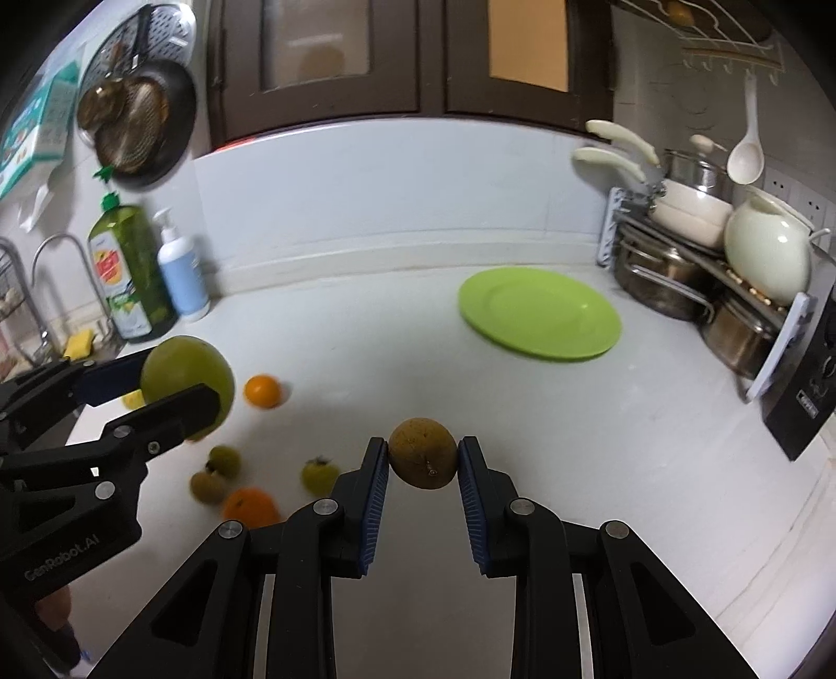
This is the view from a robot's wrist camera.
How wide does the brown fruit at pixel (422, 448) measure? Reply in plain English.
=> Roughly 24 mm.
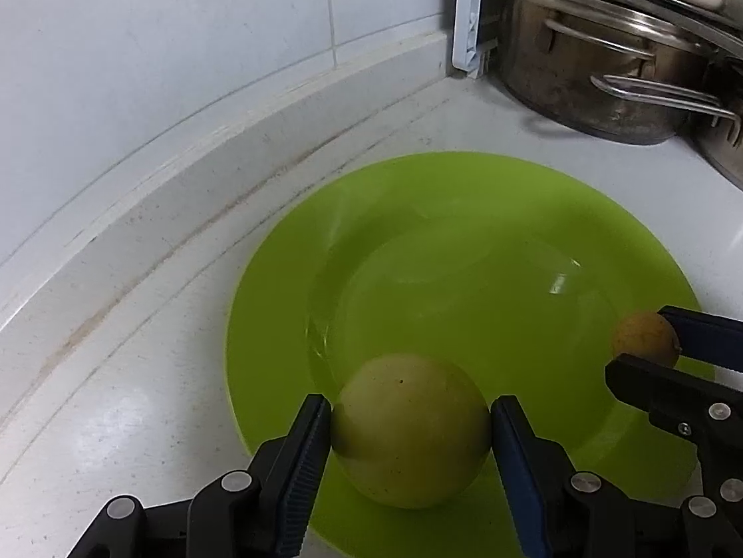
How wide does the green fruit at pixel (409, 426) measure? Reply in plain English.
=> Roughly 45 mm.
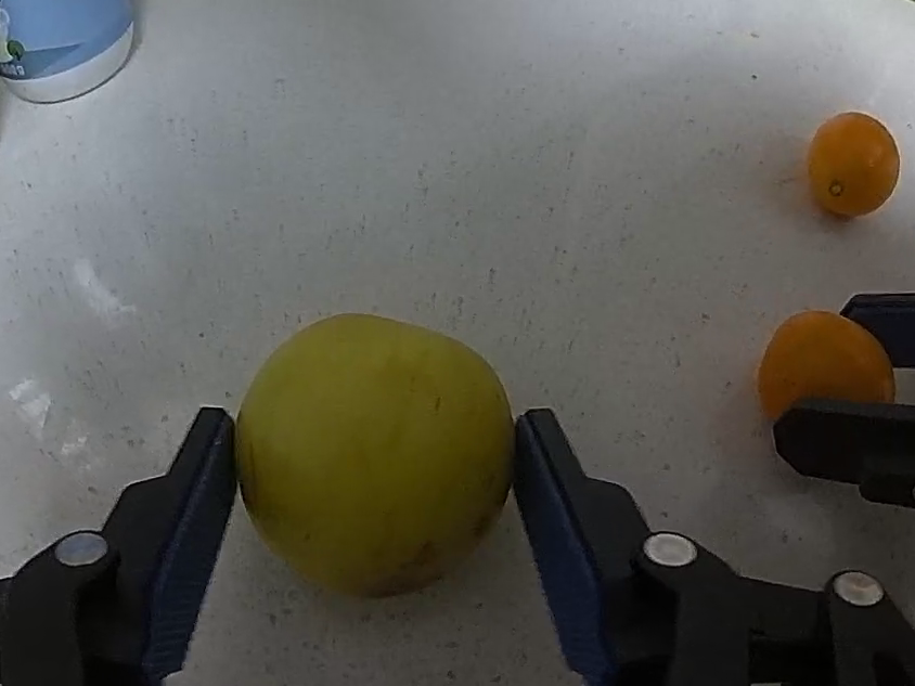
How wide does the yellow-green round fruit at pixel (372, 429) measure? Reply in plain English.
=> Roughly 45 mm.
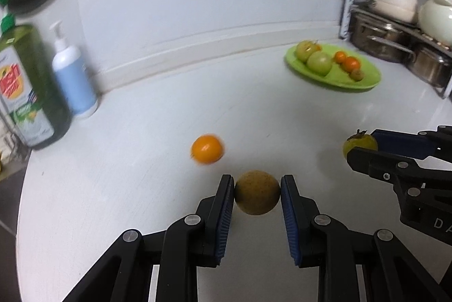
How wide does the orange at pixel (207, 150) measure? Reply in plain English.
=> Roughly 36 mm.
